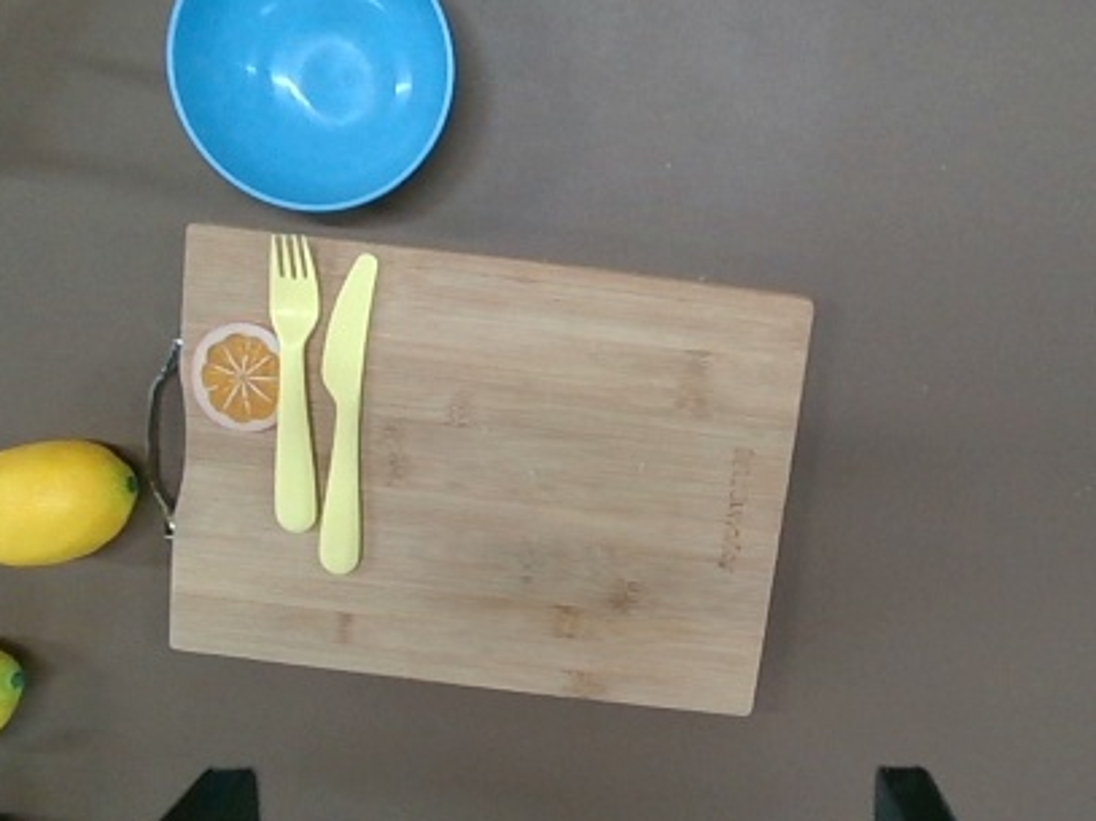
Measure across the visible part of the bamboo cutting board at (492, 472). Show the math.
Real size ≈ 32.5 cm
Endpoints: (186, 434), (782, 509)
Size in pixels = √((782 − 186)² + (509 − 434)²) = 601 px
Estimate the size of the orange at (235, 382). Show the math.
Real size ≈ 5.6 cm
Endpoints: (235, 324), (235, 429)
Size in pixels = 429 − 324 = 105 px
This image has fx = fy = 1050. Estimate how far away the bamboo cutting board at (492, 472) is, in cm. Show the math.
Distance = focal length × real size / size in pixels = 1050 × 32.5 / 601 = 56.8 cm
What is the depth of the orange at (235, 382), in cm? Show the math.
Distance = focal length × real size / size in pixels = 1050 × 5.6 / 105 = 56.0 cm
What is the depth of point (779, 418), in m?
0.562
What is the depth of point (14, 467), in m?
0.531
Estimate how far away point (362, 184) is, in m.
0.523
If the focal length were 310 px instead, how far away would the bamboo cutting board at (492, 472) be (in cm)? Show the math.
Distance = focal length × real size / size in pixels = 310 × 32.5 / 601 = 16.8 cm
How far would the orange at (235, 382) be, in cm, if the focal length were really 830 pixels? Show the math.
Distance = focal length × real size / size in pixels = 830 × 5.6 / 105 = 44.3 cm
